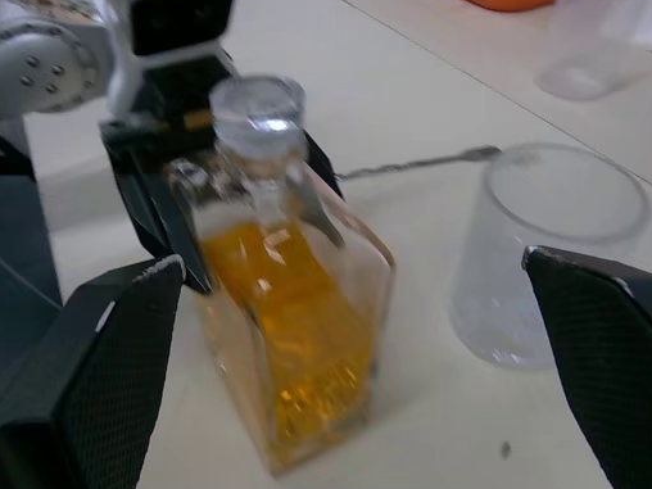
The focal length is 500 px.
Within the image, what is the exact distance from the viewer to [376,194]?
0.351m

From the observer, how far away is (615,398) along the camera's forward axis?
7.7cm

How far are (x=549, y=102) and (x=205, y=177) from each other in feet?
1.210

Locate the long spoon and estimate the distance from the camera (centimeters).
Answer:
(410,163), 37.6 centimeters

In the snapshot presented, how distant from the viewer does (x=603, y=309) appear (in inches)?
3.09

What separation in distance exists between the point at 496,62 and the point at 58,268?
43.2 cm

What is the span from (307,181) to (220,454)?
13.5 centimetres

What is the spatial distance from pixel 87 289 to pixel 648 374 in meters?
0.078

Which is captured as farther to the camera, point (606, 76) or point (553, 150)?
point (606, 76)

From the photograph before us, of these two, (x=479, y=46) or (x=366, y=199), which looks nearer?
(x=366, y=199)

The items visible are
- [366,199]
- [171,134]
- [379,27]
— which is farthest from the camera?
[379,27]

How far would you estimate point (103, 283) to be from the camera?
0.239 ft

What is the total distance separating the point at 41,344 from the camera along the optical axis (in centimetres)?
6.1

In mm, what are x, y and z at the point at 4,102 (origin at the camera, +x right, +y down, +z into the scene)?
(-165, -73, 249)

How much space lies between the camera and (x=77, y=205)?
1.131 ft

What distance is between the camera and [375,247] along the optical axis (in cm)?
16.4

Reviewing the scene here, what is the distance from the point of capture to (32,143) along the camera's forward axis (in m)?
0.402

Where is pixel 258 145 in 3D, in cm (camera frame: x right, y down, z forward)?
(-2.0, -2.9, 14.6)
